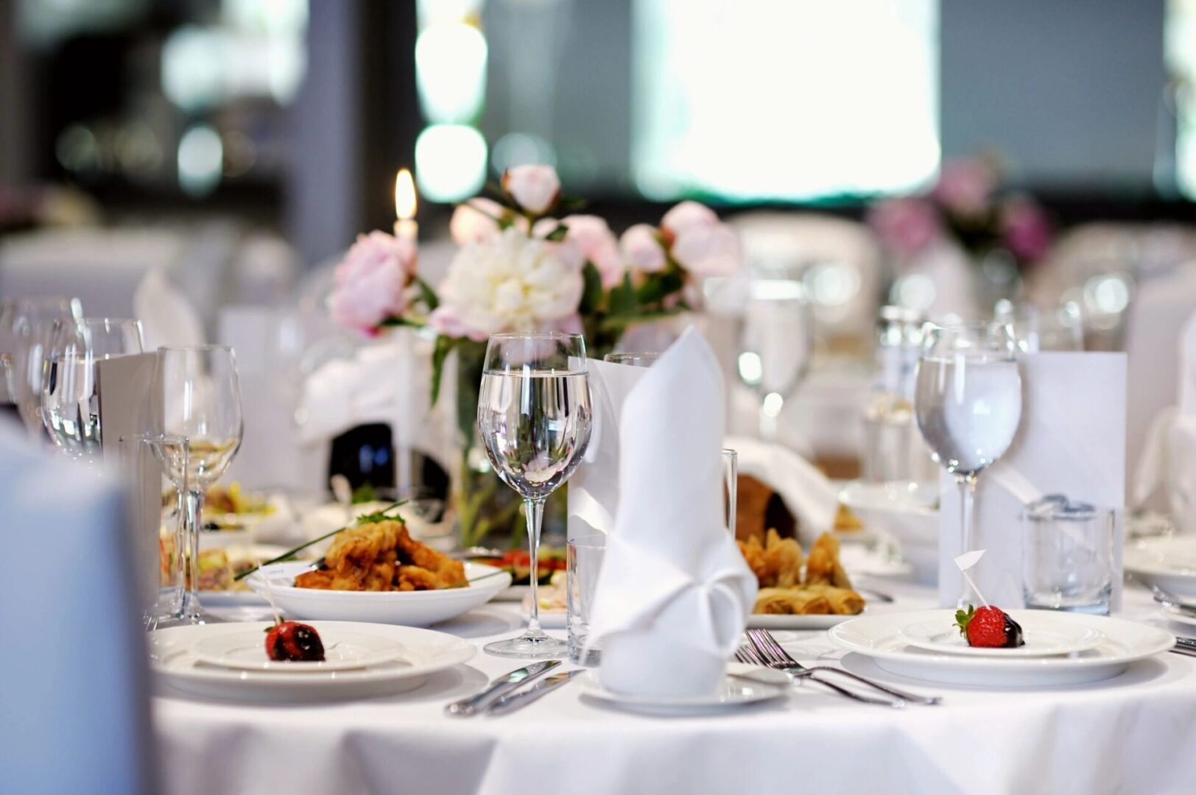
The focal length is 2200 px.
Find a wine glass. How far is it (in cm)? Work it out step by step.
Pixel: (535, 439)
Opposite edges: (530, 656), (537, 333)
Size in pixels = √((537 - 530)² + (656 - 333)²) = 323 px
Actual size ≈ 22.7 cm
Distance from the camera = focal length × actual size / size in pixels = 2200 × 22.7 / 323 = 154.6 cm
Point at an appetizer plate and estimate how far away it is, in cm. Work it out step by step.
Pixel: (993, 668)
Opposite edges: (830, 639), (1165, 651)
Size in pixels = √((1165 - 830)² + (651 - 639)²) = 335 px
Actual size ≈ 22.5 cm
Distance from the camera = focal length × actual size / size in pixels = 2200 × 22.5 / 335 = 147.8 cm
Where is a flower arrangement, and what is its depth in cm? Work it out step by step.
Pixel: (526, 294)
Opposite edges: (365, 333), (716, 216)
Size in pixels = √((716 - 365)² + (333 - 216)²) = 370 px
Actual size ≈ 32.9 cm
Distance from the camera = focal length × actual size / size in pixels = 2200 × 32.9 / 370 = 195.6 cm
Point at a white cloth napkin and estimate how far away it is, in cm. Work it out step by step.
Pixel: (670, 538)
Opposite edges: (663, 693), (684, 333)
Size in pixels = √((684 - 663)² + (693 - 333)²) = 361 px
Actual size ≈ 23.0 cm
Distance from the camera = focal length × actual size / size in pixels = 2200 × 23.0 / 361 = 140.2 cm
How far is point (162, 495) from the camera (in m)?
1.680
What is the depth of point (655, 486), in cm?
141.7
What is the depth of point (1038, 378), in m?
1.744
